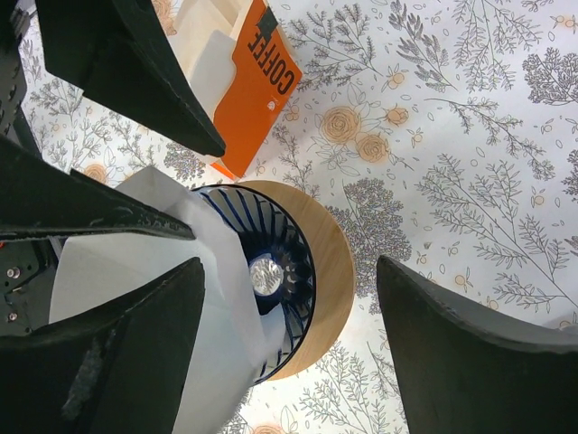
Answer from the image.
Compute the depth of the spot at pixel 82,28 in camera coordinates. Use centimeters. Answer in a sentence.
Measured from the camera, the spot at pixel 82,28 is 10.7 cm away.

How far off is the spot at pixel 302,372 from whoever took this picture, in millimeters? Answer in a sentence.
Relative to the camera, the spot at pixel 302,372 sits at a depth of 344 mm.

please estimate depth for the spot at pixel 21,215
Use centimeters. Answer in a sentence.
From where the picture was taken, the spot at pixel 21,215 is about 8.2 cm away.

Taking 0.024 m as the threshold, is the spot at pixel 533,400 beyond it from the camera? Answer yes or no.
yes

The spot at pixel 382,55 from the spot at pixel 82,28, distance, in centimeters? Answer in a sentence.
The straight-line distance between the spot at pixel 382,55 and the spot at pixel 82,28 is 31.0 cm.

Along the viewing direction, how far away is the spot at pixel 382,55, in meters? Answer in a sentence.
The distance from the camera to the spot at pixel 382,55 is 0.354 m.

